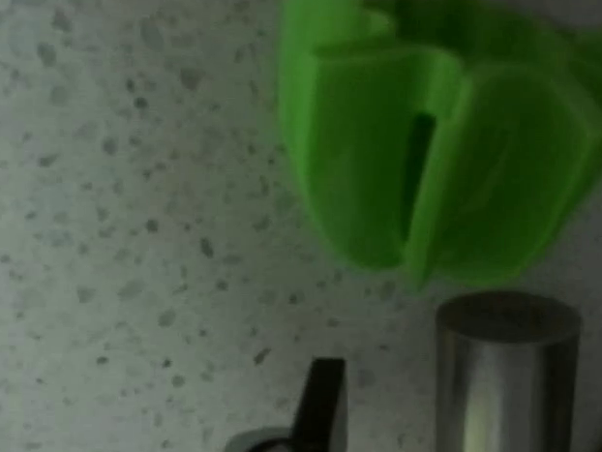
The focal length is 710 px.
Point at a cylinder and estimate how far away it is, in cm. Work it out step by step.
Location: (509, 332)
Edges: (437, 420), (570, 421)
Size in the image = √((570 − 437)² + (421 − 420)²) = 133 px
True size ≈ 3.0 cm
Distance from the camera = focal length × true size / size in the image = 710 × 3.0 / 133 = 16.0 cm
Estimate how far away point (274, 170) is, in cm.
14.4
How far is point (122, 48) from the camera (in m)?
0.127
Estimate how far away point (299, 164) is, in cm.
10.9
